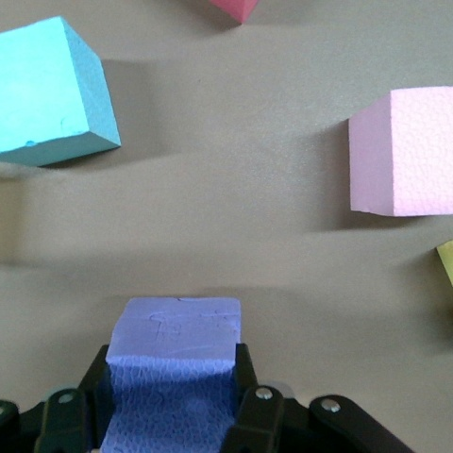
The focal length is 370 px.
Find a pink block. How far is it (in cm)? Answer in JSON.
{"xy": [424, 145], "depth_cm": 16.9}
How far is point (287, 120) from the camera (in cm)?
23.3
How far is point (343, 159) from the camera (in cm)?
23.2
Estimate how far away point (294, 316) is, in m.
0.241
